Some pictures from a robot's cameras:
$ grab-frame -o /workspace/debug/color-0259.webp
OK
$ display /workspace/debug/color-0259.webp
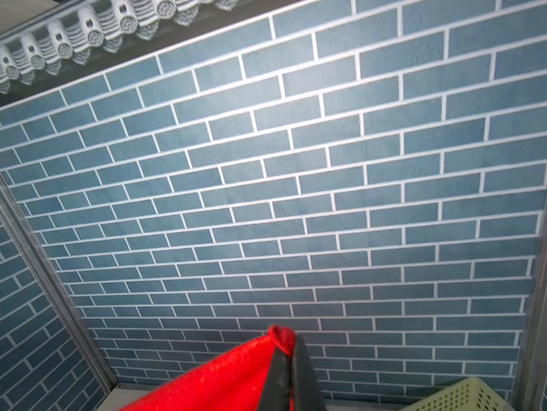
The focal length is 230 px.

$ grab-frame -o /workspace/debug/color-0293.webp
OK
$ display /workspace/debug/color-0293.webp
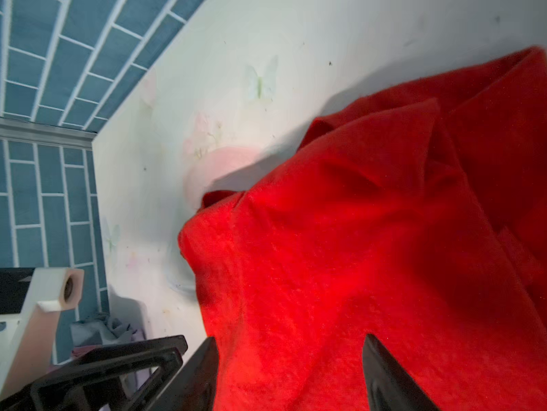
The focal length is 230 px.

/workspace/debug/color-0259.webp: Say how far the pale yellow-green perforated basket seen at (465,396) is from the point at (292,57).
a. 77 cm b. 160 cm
a
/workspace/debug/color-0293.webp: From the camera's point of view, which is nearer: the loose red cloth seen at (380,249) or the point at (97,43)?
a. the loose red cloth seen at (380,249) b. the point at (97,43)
a
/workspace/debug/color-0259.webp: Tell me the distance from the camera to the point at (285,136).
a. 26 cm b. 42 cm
b
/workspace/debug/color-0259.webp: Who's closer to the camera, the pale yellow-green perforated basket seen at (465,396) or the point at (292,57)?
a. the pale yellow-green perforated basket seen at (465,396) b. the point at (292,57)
b
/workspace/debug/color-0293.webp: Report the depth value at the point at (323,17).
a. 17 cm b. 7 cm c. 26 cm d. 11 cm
a
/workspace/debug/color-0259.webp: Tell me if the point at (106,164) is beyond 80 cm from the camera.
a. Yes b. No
b
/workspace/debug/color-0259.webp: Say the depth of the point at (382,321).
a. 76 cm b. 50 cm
b
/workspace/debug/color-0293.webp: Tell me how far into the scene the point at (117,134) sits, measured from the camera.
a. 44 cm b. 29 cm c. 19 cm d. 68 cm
a
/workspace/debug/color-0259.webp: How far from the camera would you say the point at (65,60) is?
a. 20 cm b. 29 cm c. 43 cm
c
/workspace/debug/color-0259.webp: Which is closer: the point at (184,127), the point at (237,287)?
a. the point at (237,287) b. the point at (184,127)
b
